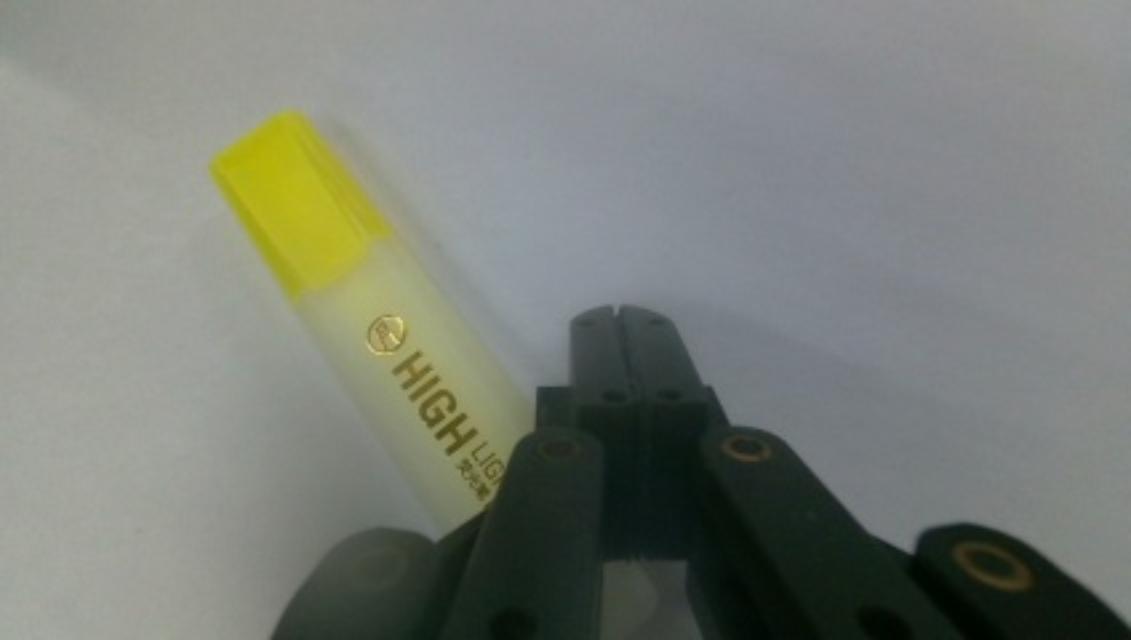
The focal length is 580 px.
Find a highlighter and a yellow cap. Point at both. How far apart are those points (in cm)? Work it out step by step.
Highlighter: pixel (446, 406), depth: about 11.1 cm
Yellow cap: pixel (313, 220), depth: about 11.4 cm
Offset across the image: about 4.5 cm
Depth offset = 11.4 - 11.1 = 0.3 cm
Straight-line distance = sqrt(offset across the image^2 + depth offset^2) = sqrt(4.5^2 + 0.3^2) = 4.5 cm
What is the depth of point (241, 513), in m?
0.111
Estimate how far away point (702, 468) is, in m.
0.068
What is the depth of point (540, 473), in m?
0.066
